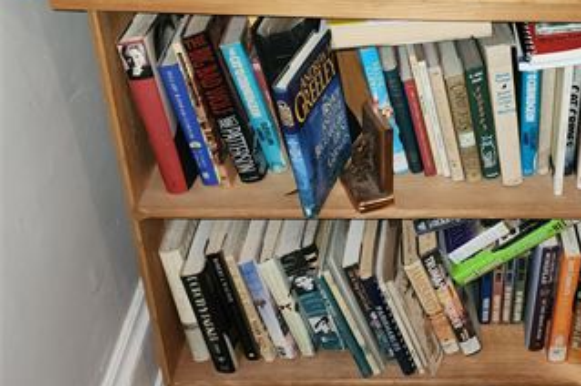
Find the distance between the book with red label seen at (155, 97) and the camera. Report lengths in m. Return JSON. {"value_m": 1.554}
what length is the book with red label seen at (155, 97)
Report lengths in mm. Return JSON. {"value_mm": 229}
